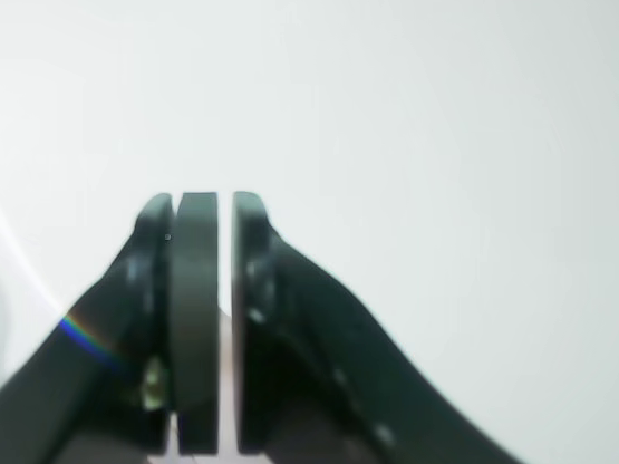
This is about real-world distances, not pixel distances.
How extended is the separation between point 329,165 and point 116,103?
90mm

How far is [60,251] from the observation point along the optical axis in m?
0.209

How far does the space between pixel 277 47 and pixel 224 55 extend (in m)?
0.024

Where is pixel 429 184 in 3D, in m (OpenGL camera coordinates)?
(0.053, 0.021, -0.284)

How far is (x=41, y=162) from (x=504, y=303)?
8.24 inches

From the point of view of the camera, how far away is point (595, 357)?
1.017ft

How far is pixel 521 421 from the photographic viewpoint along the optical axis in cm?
28.2

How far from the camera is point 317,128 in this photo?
0.264m

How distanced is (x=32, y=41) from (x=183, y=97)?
5.8 centimetres

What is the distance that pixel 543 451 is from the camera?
284 millimetres

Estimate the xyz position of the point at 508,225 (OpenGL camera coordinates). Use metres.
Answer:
(0.093, 0.002, -0.300)

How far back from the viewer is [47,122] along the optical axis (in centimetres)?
21.6

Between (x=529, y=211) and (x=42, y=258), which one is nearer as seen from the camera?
(x=42, y=258)

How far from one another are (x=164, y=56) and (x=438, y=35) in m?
0.136

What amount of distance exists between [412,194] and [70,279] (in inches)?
5.93

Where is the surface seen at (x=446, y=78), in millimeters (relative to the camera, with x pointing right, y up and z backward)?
(64, 72, -301)

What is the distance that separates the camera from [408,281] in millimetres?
269

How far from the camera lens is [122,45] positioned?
0.235m

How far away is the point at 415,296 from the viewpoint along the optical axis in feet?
0.885

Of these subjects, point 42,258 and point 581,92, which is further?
point 581,92
